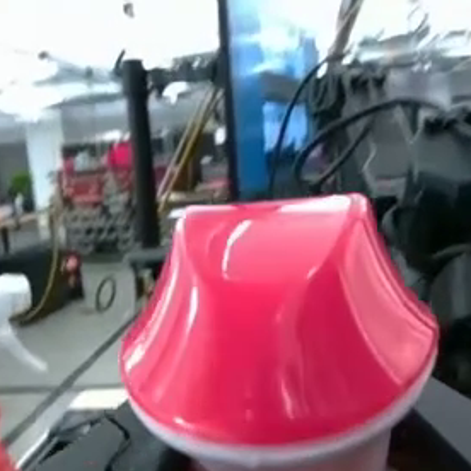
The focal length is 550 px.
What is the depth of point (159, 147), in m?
1.197
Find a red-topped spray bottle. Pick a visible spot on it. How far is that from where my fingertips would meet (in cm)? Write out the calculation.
Where the fingertips would meet: pixel (283, 368), depth: about 11.0 cm
Red-topped spray bottle: pixel (279, 350), depth: about 6.3 cm
Forward = object depth - fingertip depth = 6.3 - 11.0 = -4.7 cm
Right of the fingertips: about -0.5 cm
Down from the fingertips: about -1.0 cm
Straight-line distance = sqrt(forward^2 + right^2 + down^2) = sqrt((-4.7)^2 + (-0.5)^2 + (-1.0)^2) = 4.8 cm
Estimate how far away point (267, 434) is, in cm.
6.1
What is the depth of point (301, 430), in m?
0.062
